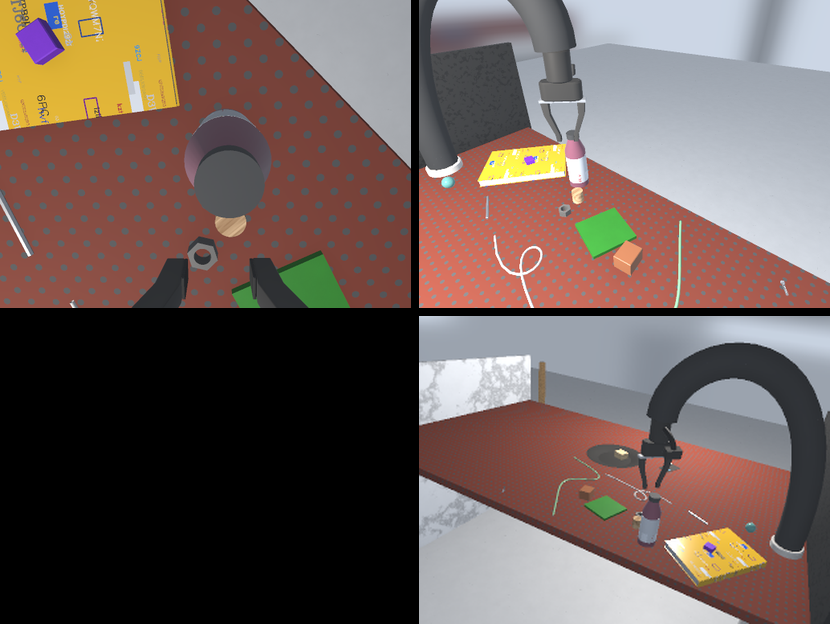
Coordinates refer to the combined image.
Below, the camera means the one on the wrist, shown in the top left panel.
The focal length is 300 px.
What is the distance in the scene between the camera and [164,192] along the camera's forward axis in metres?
0.285

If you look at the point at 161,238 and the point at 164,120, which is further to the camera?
the point at 161,238

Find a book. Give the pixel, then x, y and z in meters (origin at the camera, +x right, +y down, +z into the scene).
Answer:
(93, 59), at (-0.093, -0.077, 0.246)

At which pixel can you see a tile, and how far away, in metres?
(306,284), 0.288 metres

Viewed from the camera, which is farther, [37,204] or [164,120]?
[37,204]

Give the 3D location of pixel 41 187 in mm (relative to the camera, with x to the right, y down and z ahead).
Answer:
(-160, 33, 292)

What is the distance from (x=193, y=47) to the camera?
25.8 cm

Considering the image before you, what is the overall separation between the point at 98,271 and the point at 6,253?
0.098 metres

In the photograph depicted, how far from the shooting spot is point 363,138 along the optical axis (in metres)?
0.265

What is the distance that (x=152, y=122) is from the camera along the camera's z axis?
27.3 centimetres

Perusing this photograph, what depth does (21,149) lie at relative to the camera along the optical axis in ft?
0.935

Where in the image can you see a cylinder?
(230, 226)

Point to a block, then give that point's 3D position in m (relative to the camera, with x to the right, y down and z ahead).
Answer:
(40, 41), at (-0.129, -0.088, 0.233)

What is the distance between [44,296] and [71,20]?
0.274 meters

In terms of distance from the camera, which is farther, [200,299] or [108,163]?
[200,299]

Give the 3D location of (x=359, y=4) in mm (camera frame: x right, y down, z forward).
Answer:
(422, -410, 811)

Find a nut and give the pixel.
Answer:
(201, 260)

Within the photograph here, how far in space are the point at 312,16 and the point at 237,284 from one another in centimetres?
77.8

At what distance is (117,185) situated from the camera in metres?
0.287

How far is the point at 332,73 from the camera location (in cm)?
85.0

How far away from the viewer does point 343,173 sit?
0.272m

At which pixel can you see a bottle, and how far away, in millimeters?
(227, 166), 125 millimeters

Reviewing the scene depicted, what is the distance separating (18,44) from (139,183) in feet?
0.507
